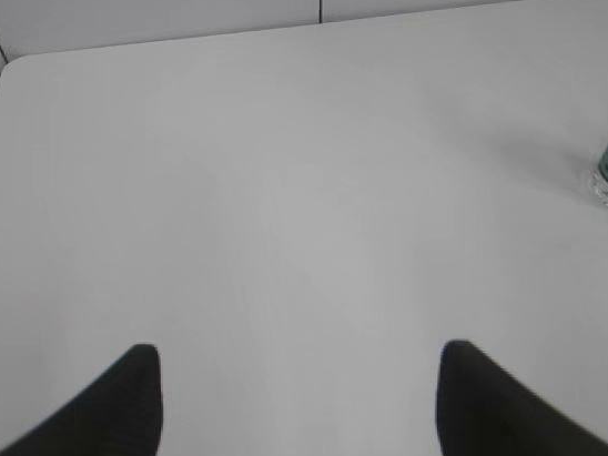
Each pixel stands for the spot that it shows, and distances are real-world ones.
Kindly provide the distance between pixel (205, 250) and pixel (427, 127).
Best guess: 25.6 cm.
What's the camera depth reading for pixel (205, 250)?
About 44.7 cm from the camera.
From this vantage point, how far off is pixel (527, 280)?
Maybe 42.0 cm.
